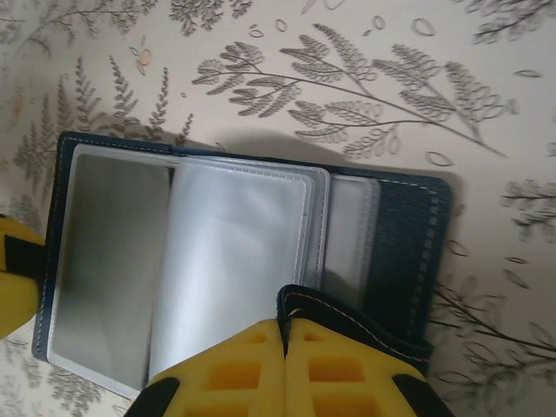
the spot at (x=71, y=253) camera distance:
146 mm
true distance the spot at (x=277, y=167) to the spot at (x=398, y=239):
40 mm
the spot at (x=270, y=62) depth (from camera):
118 mm
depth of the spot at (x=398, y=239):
91 mm
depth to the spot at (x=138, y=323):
129 mm
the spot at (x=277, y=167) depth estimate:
102 mm
